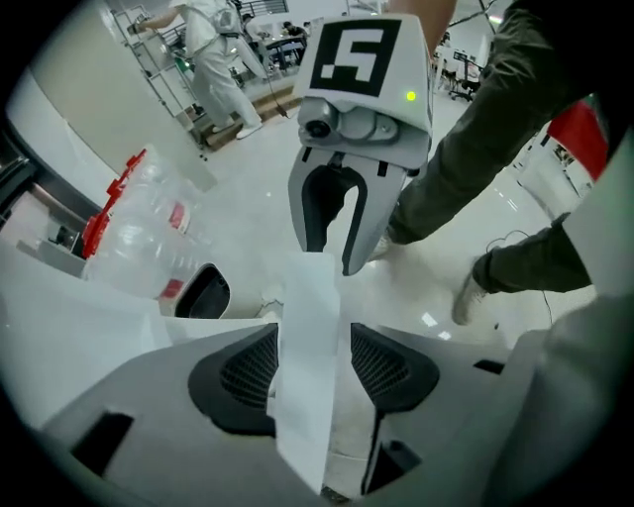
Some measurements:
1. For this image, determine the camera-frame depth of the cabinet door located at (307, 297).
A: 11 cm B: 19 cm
A: 11 cm
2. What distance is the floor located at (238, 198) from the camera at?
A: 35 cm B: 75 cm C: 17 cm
B: 75 cm
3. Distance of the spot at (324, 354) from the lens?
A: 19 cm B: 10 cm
B: 10 cm
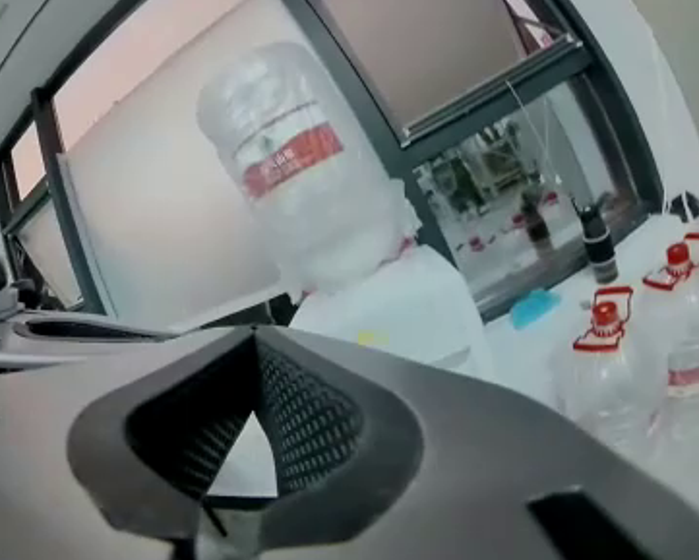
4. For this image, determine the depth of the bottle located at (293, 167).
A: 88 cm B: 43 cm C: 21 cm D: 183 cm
B: 43 cm
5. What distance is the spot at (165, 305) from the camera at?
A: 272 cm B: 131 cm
B: 131 cm
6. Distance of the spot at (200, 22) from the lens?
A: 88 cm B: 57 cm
A: 88 cm
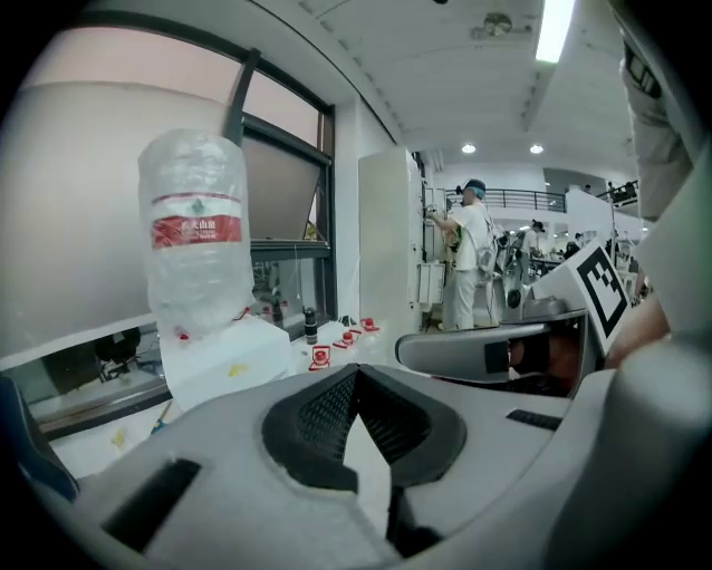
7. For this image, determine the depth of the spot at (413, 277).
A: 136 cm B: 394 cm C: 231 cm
A: 136 cm
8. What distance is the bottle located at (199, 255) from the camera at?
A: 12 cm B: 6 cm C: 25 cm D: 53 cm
C: 25 cm
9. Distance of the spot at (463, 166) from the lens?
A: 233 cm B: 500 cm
B: 500 cm
